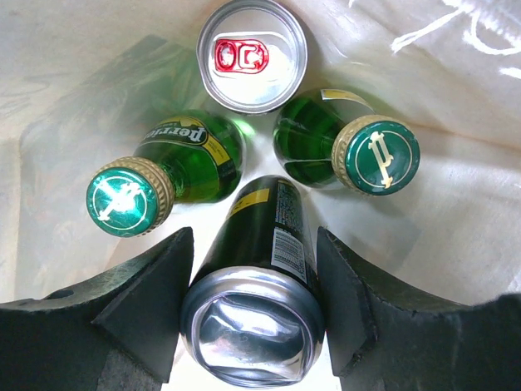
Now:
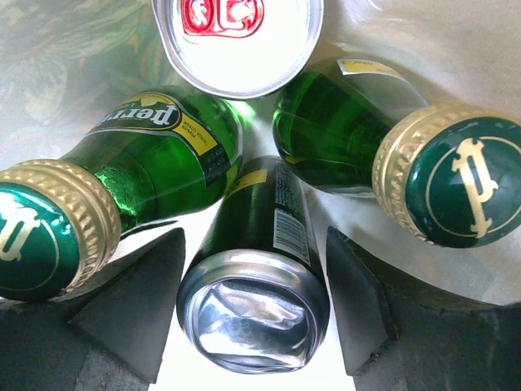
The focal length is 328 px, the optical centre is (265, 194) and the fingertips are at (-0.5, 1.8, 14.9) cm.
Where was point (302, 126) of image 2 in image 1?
[295, 136]
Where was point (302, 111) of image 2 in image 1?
[294, 126]
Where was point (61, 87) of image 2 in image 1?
[121, 107]
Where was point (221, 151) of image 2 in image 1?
[231, 164]
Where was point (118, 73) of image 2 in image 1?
[157, 97]
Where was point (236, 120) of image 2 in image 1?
[241, 137]
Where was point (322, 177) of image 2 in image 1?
[311, 174]
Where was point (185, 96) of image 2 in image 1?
[205, 119]
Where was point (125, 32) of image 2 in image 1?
[168, 68]
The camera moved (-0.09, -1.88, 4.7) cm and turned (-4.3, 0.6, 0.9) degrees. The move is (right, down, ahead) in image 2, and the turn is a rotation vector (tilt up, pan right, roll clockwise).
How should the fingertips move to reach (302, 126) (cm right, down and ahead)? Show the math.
Same point in image 1: (295, 136)
Lens distortion: small
With the camera's turn undone = (295, 136) rotated by (4.3, -0.6, -0.9) degrees = (291, 110)
Disparity in y = 110 - 126 = -16 px
Pixels from centre = 110 - 194 = -84 px
Depth = (focal length * move down - pixels from centre * move ahead) / disparity = (328 * (-1.88) - (-84) * 4.7) / (-16) = (-616.64 - (-394.8)) / (-16) = -221.84 / (-16) = 13.9 cm
Right of the camera = (x - centre x) * depth / focal length = (302 - 265) * 13.9 / 328 = 1.6 cm
Down from the camera = (y - centre y) * depth / focal length = (126 - 194) * 13.9 / 328 = -2.9 cm
Offset = (right, down, depth) - fingertips = (1.6, -2.9, 13.9) - (-0.5, 1.8, 14.9) = (2.1, -4.7, -1.0) cm
Between the fingers? no
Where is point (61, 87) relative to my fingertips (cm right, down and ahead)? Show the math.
Same point in image 1: (121, 107)
Lens distortion: small
With the camera's turn undone = (121, 107) rotated by (4.3, -0.6, -0.9) degrees = (112, 82)
Disparity in x = 112 - 61 = 51 px
Pixels from centre = 112 - 265 = -153 px
Depth = (focal length * move right - pixels from centre * move ahead) / disparity = (328 * (-0.09) - (-153) * 4.7) / 51 = (-29.52 - (-719.1)) / 51 = 689.58 / 51 = 13.5 cm
Right of the camera = (x - centre x) * depth / focal length = (61 - 265) * 13.5 / 328 = -8.4 cm
Down from the camera = (y - centre y) * depth / focal length = (87 - 194) * 13.5 / 328 = -4.4 cm
Offset = (right, down, depth) - fingertips = (-8.4, -4.4, 13.5) - (-0.5, 1.8, 14.9) = (-7.9, -6.2, -1.4) cm
Between the fingers? no
